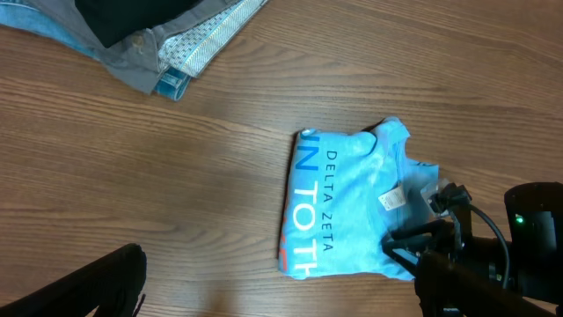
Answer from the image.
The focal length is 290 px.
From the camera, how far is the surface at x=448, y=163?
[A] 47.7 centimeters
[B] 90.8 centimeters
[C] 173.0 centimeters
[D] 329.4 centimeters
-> [A]
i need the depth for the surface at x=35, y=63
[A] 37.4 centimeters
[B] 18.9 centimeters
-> [A]
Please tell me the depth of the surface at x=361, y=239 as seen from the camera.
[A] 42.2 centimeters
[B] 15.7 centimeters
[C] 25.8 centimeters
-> [A]
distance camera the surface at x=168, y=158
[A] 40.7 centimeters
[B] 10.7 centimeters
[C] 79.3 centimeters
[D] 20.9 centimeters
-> [A]
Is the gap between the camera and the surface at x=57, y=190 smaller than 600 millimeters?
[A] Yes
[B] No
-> [A]
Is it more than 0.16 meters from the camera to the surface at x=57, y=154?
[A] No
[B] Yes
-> [B]
